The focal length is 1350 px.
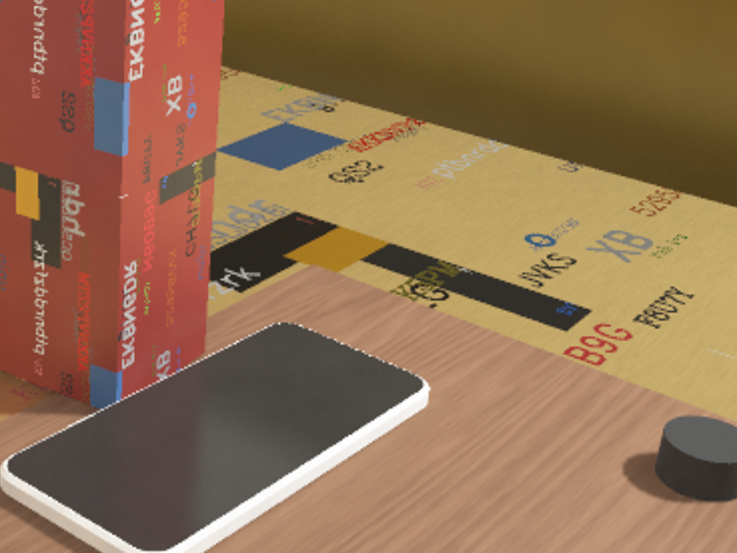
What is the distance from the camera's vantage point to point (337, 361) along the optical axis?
19.67 inches

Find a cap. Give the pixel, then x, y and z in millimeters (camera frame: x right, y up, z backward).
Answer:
[705,457], at (109, -59, -452)

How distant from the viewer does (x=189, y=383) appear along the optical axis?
473 millimetres

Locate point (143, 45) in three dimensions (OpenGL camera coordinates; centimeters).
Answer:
(-7.0, 7.2, -41.7)

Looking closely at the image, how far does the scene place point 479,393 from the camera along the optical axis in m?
0.506

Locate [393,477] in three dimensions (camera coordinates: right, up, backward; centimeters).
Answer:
(0.8, -6.6, -44.8)

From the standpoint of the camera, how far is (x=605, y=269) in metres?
0.625

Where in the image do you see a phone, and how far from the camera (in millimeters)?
(211, 445), 438 millimeters

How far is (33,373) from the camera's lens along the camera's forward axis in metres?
0.475

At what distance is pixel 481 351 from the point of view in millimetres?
537

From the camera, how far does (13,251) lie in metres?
0.459

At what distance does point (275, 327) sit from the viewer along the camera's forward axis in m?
0.519
